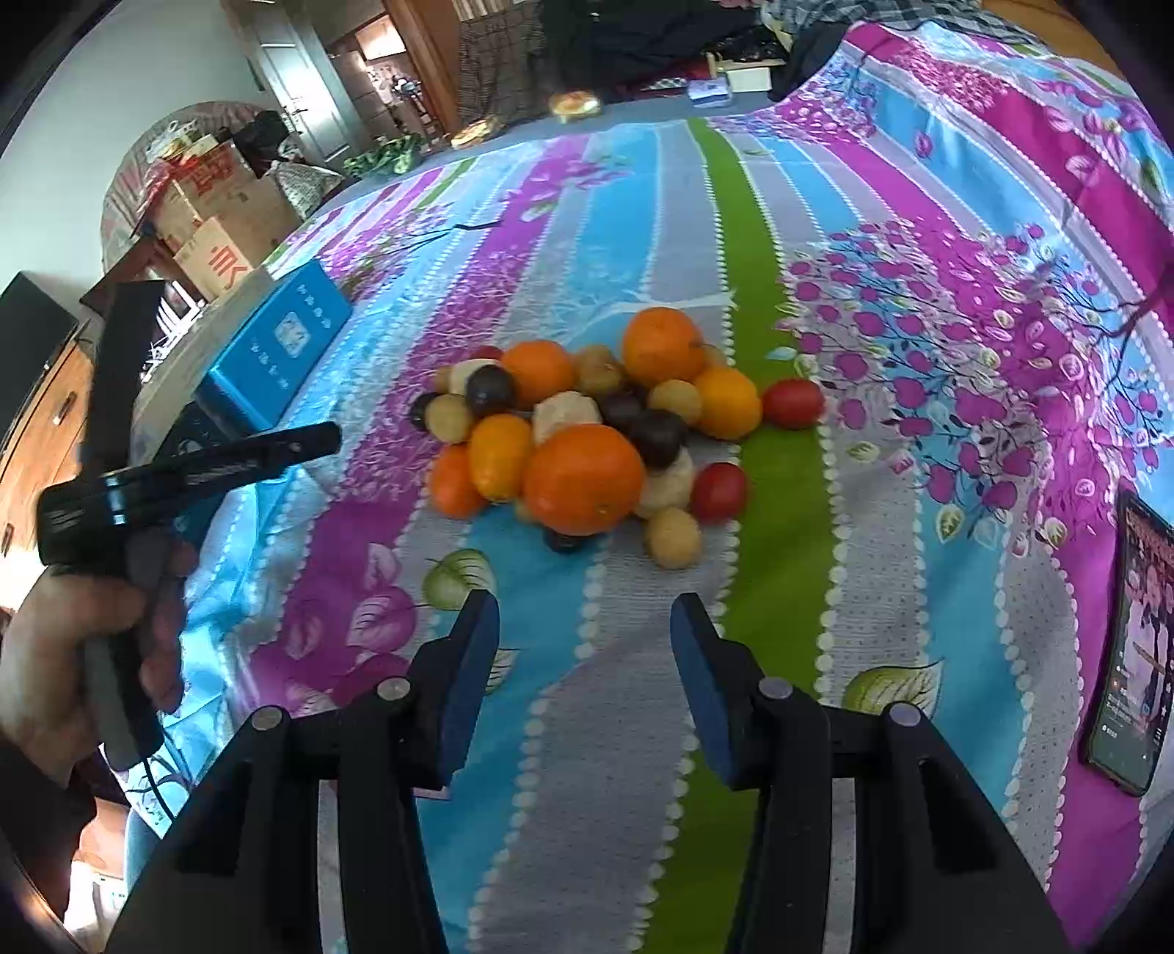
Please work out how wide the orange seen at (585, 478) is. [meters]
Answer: 0.046 m
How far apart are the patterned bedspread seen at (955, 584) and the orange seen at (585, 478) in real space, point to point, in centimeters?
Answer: 16.5 cm
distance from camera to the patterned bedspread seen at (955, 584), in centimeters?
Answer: 14.0 cm
